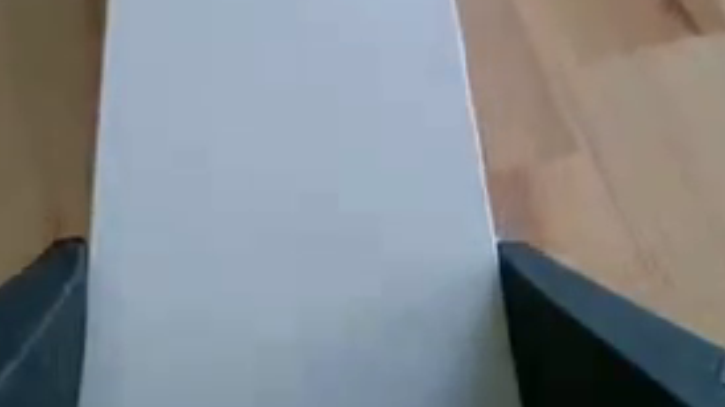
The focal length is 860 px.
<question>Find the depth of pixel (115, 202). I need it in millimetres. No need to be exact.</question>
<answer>96 mm</answer>
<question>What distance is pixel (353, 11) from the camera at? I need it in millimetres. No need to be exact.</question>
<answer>111 mm</answer>
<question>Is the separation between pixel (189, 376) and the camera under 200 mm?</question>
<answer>yes</answer>
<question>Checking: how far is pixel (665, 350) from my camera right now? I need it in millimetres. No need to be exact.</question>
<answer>82 mm</answer>
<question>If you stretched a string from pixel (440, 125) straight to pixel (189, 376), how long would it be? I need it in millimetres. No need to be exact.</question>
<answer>42 mm</answer>
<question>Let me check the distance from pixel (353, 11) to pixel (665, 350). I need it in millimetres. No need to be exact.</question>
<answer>55 mm</answer>
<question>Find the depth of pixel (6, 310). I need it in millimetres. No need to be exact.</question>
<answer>79 mm</answer>
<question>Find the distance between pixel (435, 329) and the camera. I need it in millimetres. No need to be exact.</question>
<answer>95 mm</answer>
